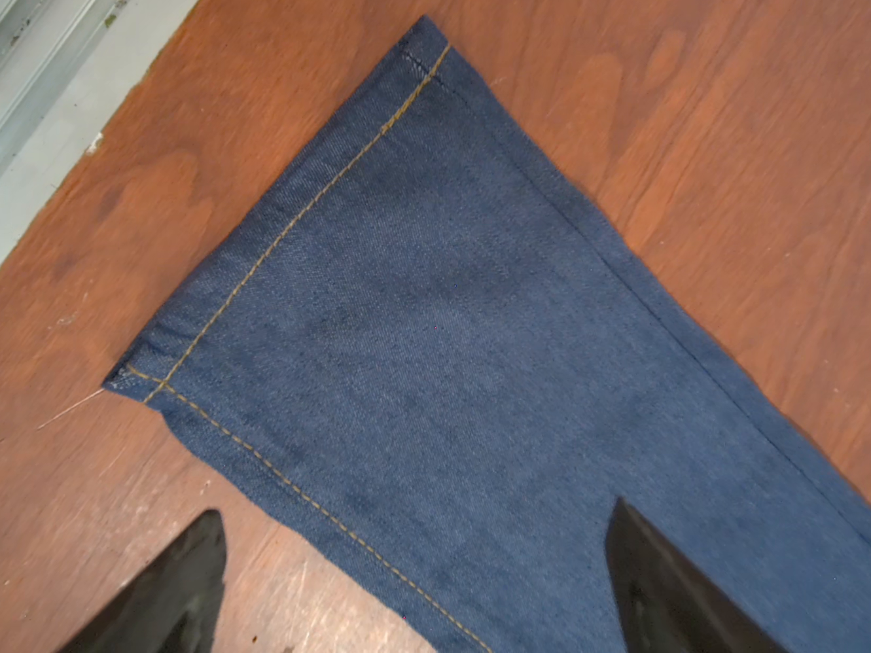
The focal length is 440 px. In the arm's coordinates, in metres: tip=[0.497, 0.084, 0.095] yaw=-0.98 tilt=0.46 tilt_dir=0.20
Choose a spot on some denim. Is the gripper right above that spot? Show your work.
Denim: pixel (423, 356)
Going straight down, the gripper lands at: (377, 403)
Offset right in the picture ≈ 0.018 m
Offset up in the picture ≈ 0.017 m
Picture right, in the arm's axes = (cos(yaw), sin(yaw)) = (cos(-0.98), sin(-0.98)) = (0.557, -0.830)
Picture up, in the arm's axes = (-sin(yaw), cos(yaw)) = (0.830, 0.557)
Move = offset right × picture right + offset up × picture up = 0.018 × (0.557, -0.830) + 0.017 × (0.830, 0.557) = (0.024, -0.005) m
Target = tip + move = (0.497, 0.084) + (0.024, -0.005) = (0.521, 0.079) m
Length of the move = √(0.024² + (-0.005)²) = 0.025 m
Lined up (within 0.02 m)? 0.025 ≥ 0.02, so no
